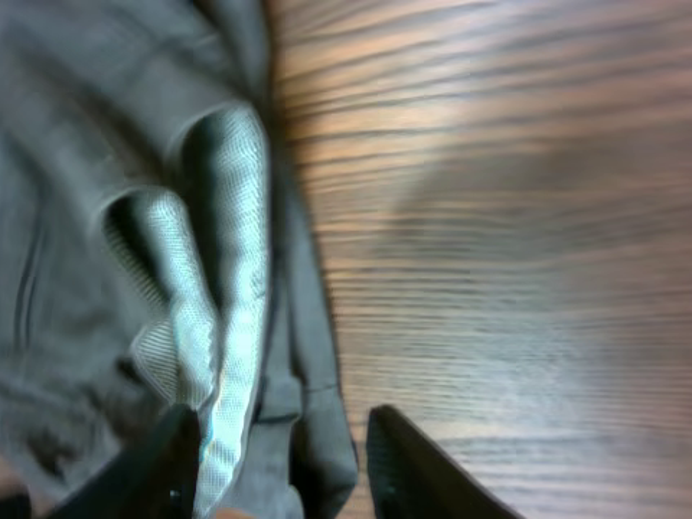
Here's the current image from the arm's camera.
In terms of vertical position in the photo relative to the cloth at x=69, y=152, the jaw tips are further down.
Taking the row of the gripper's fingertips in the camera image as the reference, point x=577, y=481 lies below it.
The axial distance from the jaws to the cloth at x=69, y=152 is 117 millimetres.
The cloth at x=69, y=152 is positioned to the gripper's left.
